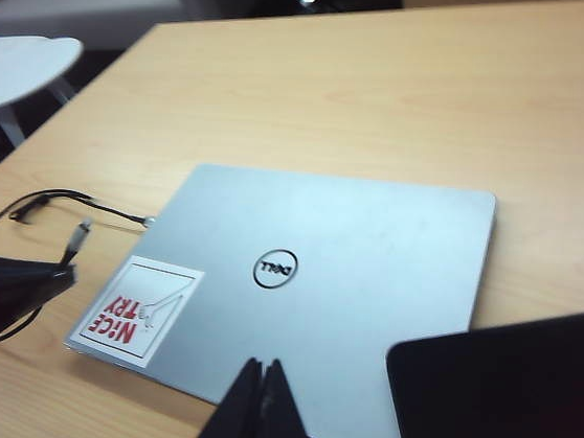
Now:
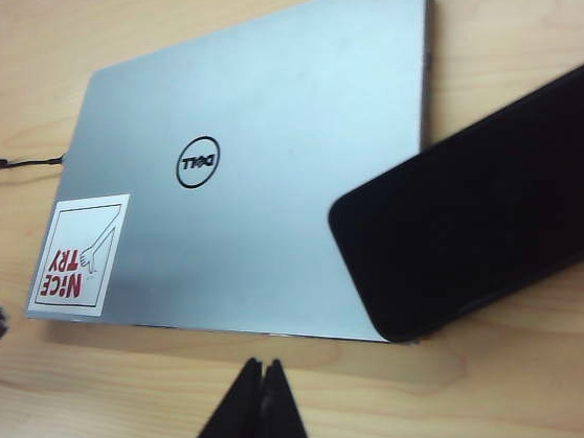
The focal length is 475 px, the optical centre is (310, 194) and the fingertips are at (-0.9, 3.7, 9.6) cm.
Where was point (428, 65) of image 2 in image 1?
[483, 266]
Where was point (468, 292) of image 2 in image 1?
out of view
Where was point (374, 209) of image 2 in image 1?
[429, 361]
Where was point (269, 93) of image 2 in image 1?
[352, 238]
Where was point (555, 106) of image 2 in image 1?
[577, 333]
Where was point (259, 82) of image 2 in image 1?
[345, 226]
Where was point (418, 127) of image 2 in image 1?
[470, 311]
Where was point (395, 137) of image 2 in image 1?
[447, 310]
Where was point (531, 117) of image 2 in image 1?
[558, 335]
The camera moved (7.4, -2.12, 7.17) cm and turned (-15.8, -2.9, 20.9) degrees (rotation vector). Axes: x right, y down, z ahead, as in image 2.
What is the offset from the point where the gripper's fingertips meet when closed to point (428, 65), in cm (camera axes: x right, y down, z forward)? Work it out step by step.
In image 1: (483, 266)
Lens distortion: small
Without the rotation = (483, 266) rotated by (15.8, 2.9, -20.9) degrees = (504, 64)
Shift in x = 504 - 428 = 76 px
Pixels from centre = 504 - 310 = 194 px
Depth = (focal length * move right - pixels from centre * move ahead) / shift = (475 * 7.4 - 194 * 7.17) / 76 = (3515 - 1390.98) / 76 = 2124.02 / 76 = 27.9 cm
Right of the camera = (x - centre x) * depth / focal length = (428 - 310) * 27.9 / 475 = 6.9 cm
Down from the camera = (y - centre y) * depth / focal length = (65 - 194) * 27.9 / 475 = -7.6 cm
Offset = (right, down, depth) - fingertips = (6.9, -7.6, 27.9) - (-0.9, 3.7, 9.6) = (7.8, -11.3, 18.3) cm
Is that point where the fingertips would close? no
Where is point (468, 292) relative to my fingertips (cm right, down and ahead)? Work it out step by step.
In image 1: out of view, so can't triangulate
Depth by eye ~ 21.2 cm
Right of the camera = (x - centre x) * depth / focal length = (468 - 310) * 21.2 / 475 = 7.1 cm
Down from the camera = (y - centre y) * depth / focal length = (292 - 194) * 21.2 / 475 = 4.4 cm
Offset = (right, down, depth) - fingertips = (7.1, 4.4, 21.2) - (-0.9, 3.7, 9.6) = (8.0, 0.7, 11.6) cm
Is that point where the fingertips would close? no
